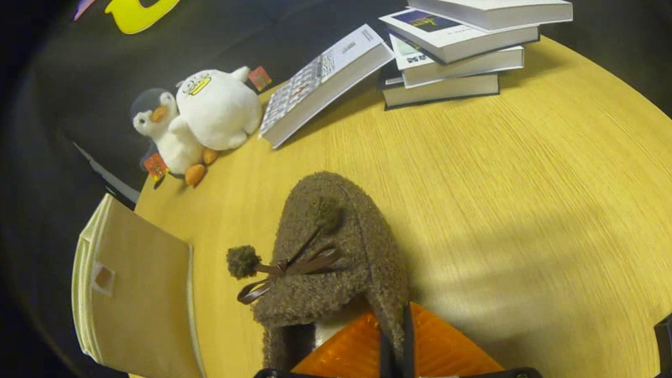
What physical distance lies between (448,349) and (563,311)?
5.30 inches

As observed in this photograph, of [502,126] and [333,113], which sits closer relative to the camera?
[502,126]

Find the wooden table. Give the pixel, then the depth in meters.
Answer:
[564, 208], 0.178 meters

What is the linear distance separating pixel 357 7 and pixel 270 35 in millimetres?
243

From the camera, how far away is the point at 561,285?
0.473ft

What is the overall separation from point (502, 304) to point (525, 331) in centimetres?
3.3

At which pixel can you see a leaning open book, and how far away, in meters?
(324,86), 0.356 meters

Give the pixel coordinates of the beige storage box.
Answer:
(136, 299)

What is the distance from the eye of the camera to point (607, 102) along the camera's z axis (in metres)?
0.205

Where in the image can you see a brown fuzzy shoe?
(335, 248)

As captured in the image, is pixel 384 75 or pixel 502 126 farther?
pixel 384 75

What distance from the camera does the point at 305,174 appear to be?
14.20 inches

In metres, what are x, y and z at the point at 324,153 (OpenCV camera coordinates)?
(-0.017, -0.055, 0.368)

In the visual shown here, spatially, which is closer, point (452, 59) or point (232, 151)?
point (452, 59)

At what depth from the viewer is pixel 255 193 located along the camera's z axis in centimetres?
39.0

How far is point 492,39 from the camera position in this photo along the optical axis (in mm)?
228

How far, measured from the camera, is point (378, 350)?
9.7cm

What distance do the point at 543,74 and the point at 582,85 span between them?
0.210 feet

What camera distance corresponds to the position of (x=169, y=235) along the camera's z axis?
355 millimetres

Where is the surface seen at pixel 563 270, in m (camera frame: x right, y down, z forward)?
(0.176, 0.074, 0.150)

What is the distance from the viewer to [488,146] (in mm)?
255
